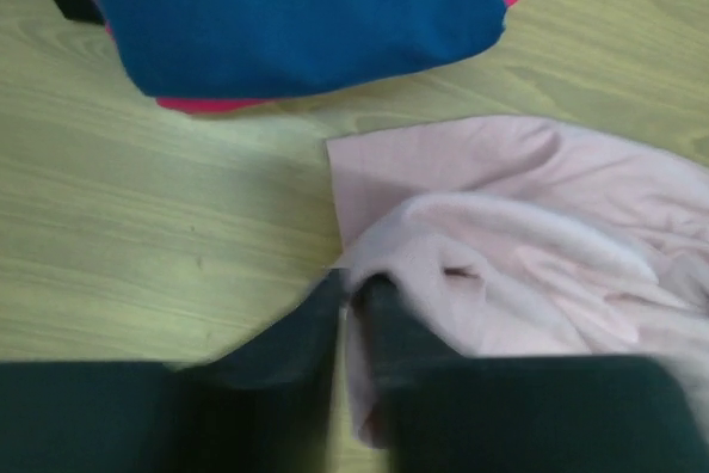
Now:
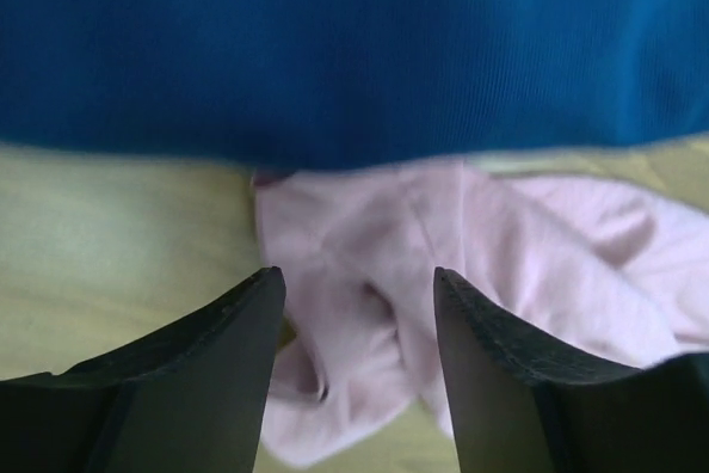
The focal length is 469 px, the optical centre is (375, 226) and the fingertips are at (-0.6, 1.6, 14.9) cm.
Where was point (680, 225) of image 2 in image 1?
[581, 137]
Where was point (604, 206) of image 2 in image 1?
[521, 130]
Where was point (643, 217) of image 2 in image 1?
[551, 134]
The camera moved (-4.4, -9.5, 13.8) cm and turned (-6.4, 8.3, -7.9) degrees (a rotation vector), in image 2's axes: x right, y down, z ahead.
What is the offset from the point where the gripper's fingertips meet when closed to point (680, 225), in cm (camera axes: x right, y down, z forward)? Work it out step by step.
Match in image 1: (581, 137)
Lens distortion: small
Without the rotation = (581, 137) rotated by (6.4, -8.3, 7.9) degrees = (522, 112)
Disparity in x = 522 − 680 = -158 px
Pixels from centre = 522 − 375 = 147 px
Depth = (focal length × move right − pixels from centre × move ahead) ÷ disparity = (469 × (-4.4) − 147 × 13.8) ÷ (-158) = (-2063.6 − 2028.6) ÷ (-158) = -4092.2 ÷ (-158) = 25.9 cm
Right of the camera ≈ 17.1 cm
Down from the camera ≈ -0.1 cm
From the fingertips = (right, down, depth) − fingertips = (17.1, -0.1, 25.9) − (-0.6, 1.6, 14.9) = (17.7, -1.7, 11.0) cm
If I closed now, would that point be between the fingertips? no
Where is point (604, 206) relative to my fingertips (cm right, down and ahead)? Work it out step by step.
Match in image 1: (521, 130)
Lens distortion: small
Without the rotation = (521, 130) rotated by (6.4, -8.3, 7.9) degrees = (467, 95)
Disparity in x = 467 − 604 = -137 px
Pixels from centre = 467 − 375 = 92 px
Depth = (focal length × move right − pixels from centre × move ahead) ÷ disparity = (469 × (-4.4) − 92 × 13.8) ÷ (-137) = (-2063.6 − 1269.6) ÷ (-137) = -3333.2 ÷ (-137) = 24.3 cm
Right of the camera = (x − centre x) × depth ÷ focal length = (604 − 375) × 24.3 ÷ 469 = 11.9 cm
Down from the camera = (y − centre y) × depth ÷ focal length = (206 − 226) × 24.3 ÷ 469 = -1.0 cm
From the fingertips = (right, down, depth) − fingertips = (11.9, -1.0, 24.3) − (-0.6, 1.6, 14.9) = (12.5, -2.6, 9.4) cm
If I closed now, would that point be between the fingertips? no
